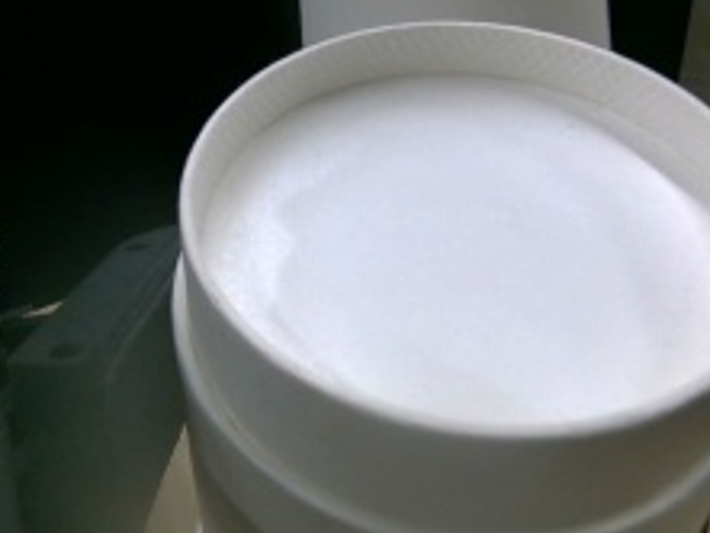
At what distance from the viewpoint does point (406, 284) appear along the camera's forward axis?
78 mm

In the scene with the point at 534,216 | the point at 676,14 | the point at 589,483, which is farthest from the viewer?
the point at 676,14

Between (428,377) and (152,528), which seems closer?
(428,377)

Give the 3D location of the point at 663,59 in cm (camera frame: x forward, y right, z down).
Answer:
(119.7, 54.7, -36.7)

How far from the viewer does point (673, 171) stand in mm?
86

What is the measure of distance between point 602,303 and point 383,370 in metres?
0.025

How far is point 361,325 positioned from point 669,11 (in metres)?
1.283

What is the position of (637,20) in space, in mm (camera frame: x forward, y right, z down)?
(1129, 474, -412)

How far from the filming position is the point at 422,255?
8.0 cm

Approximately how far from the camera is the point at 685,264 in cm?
7.7

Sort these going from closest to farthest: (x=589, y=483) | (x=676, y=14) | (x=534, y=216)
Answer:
1. (x=589, y=483)
2. (x=534, y=216)
3. (x=676, y=14)

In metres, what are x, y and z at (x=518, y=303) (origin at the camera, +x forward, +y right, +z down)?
(0.076, 0.018, 0.004)

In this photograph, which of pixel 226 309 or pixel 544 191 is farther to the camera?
pixel 544 191

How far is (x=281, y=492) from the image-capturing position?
0.068 meters

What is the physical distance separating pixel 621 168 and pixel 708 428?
0.114 feet

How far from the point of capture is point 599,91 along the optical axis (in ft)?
0.303

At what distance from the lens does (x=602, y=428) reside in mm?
57

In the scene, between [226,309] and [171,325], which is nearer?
[226,309]

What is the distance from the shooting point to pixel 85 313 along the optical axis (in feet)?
0.264

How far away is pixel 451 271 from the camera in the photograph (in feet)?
0.257

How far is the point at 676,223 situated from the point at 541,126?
21 millimetres

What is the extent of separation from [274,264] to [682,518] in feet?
0.164

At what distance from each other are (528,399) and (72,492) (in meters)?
0.048
